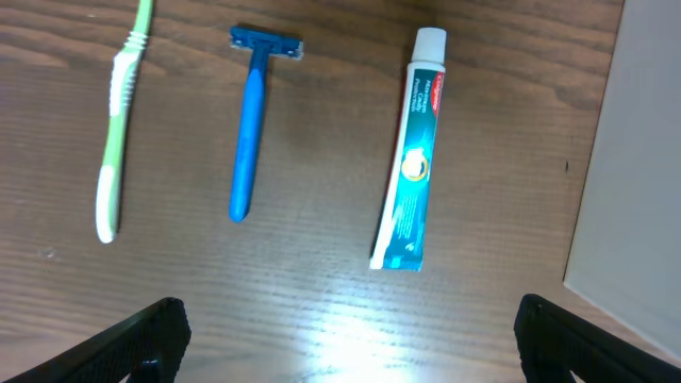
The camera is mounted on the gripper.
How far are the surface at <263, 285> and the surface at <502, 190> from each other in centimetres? around 17 cm
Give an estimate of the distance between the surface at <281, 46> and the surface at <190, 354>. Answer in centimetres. around 21 cm
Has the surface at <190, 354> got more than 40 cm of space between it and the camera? no
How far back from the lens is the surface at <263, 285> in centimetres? around 23 cm
